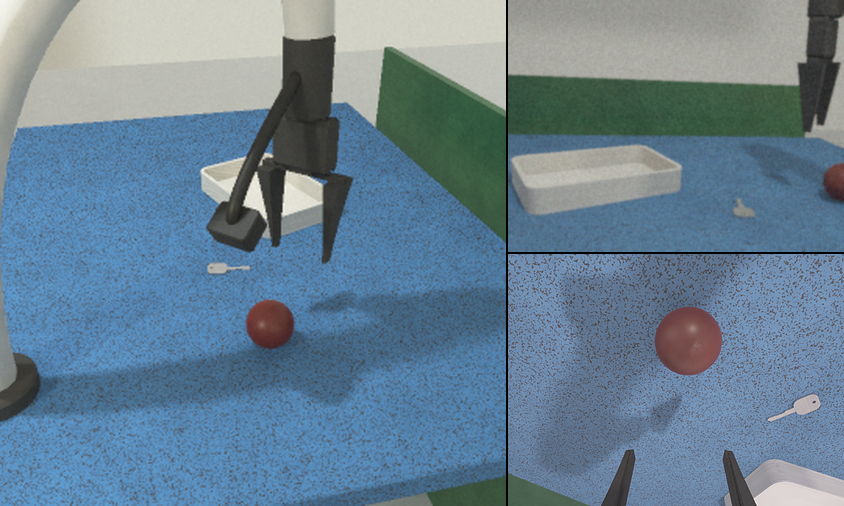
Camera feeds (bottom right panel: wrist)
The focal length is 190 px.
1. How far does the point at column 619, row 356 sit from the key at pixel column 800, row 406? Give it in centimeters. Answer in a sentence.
The point at column 619, row 356 lies at a distance from the key at pixel column 800, row 406 of about 22.1 centimeters.
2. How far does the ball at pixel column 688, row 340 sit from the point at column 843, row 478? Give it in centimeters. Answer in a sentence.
The ball at pixel column 688, row 340 lies at a distance from the point at column 843, row 478 of about 37.1 centimeters.
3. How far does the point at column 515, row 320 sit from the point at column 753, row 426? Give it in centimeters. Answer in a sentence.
The point at column 515, row 320 lies at a distance from the point at column 753, row 426 of about 29.5 centimeters.
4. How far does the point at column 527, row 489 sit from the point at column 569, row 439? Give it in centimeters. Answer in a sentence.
The point at column 527, row 489 lies at a distance from the point at column 569, row 439 of about 25.6 centimeters.
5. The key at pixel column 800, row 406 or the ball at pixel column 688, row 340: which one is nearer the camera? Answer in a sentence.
Of the key at pixel column 800, row 406 and the ball at pixel column 688, row 340, the shallower in depth is the ball.
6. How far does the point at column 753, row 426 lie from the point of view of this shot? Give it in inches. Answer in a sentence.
In camera coordinates, the point at column 753, row 426 has a depth of 9.8 inches.
